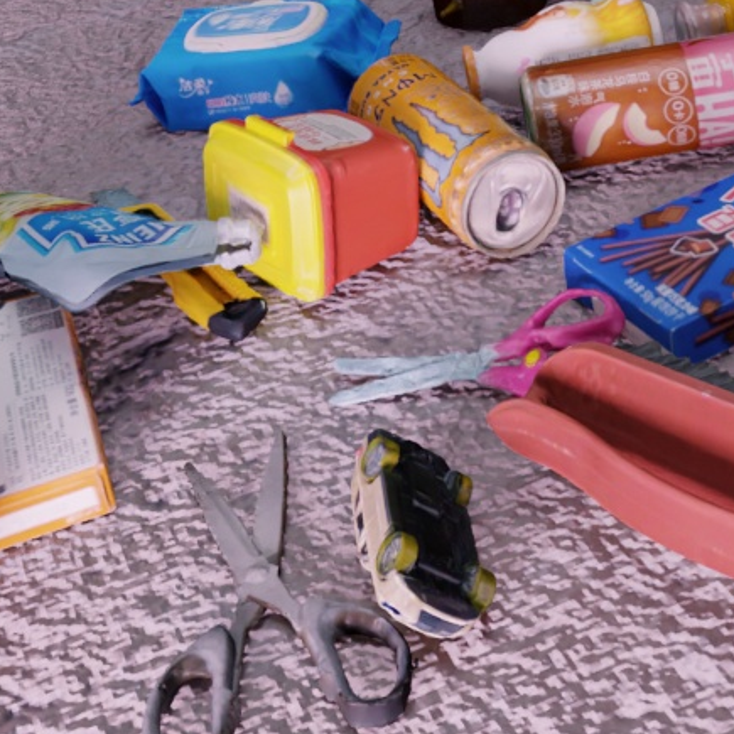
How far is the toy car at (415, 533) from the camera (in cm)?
55.5
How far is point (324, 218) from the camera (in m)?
0.714
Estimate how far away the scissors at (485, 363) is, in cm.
66.3
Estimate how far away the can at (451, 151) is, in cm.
78.8
